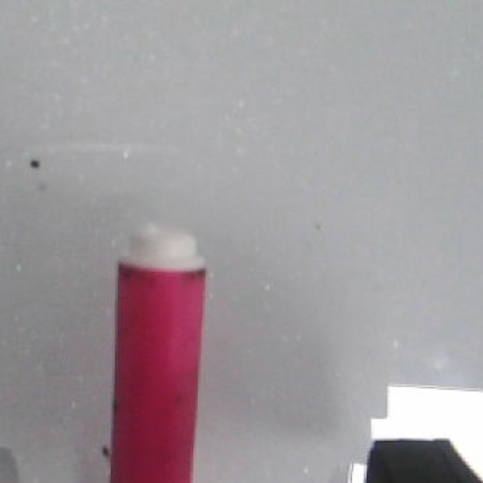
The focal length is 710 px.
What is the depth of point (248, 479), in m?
0.149
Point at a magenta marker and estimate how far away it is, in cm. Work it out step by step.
Position in the image: (162, 275)
Edge pixels: (112, 460), (191, 464)
Apparent size = sqrt((191 - 112)^2 + (464 - 460)^2) = 79 px
Physical size ≈ 1.5 cm
Depth = focal length * physical size / apparent size = 710 * 1.5 / 79 = 13.5 cm
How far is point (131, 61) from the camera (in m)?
0.134
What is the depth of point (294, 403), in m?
0.147
